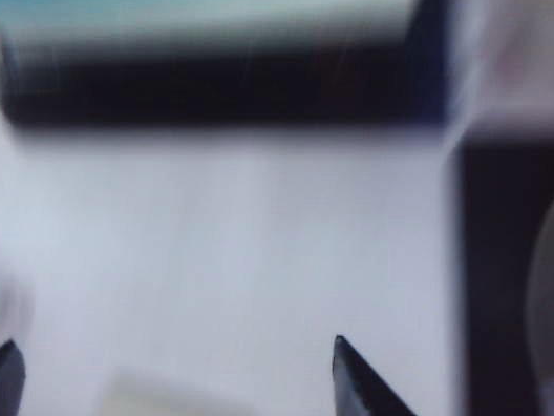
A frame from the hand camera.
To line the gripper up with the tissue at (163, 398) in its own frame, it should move 0.9in left and 5.4in down.
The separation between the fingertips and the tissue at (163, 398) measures 6.2in.
